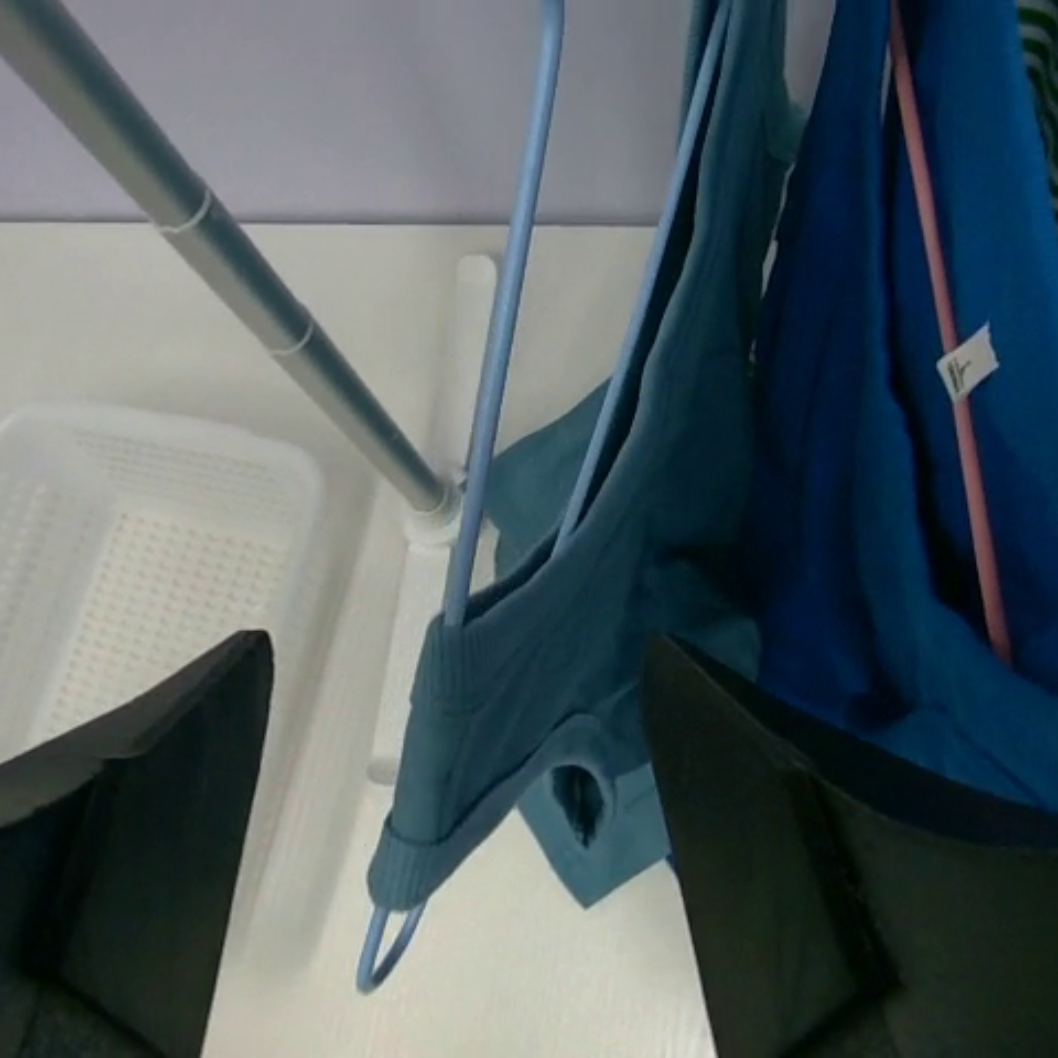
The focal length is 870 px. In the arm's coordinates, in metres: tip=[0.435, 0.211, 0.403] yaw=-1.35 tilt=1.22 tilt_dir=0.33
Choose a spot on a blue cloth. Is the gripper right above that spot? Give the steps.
Blue cloth: pixel (525, 704)
Spot straight below the gripper: (537, 706)
Error right in the picture ≈ -0.004 m
Error up in the picture ≈ 0.002 m
Picture right, in the arm's axes = (cos(yaw), sin(yaw)) = (cos(-1.35), sin(-1.35)) = (0.219, -0.976)
Picture up, in the arm's axes = (-sin(yaw), cos(yaw)) = (0.976, 0.219)
Move = error right * picture right + error up * picture up = -0.004 * (0.219, -0.976) + 0.002 * (0.976, 0.219) = (0.001, 0.004) m
Goal = tip + move = (0.435, 0.211) + (0.001, 0.004) = (0.436, 0.215) m
Length of the move = sqrt(0.001^2 + 0.004^2) = 0.004 m
Lined up (within 0.02 m)? 0.004 < 0.02, so yes
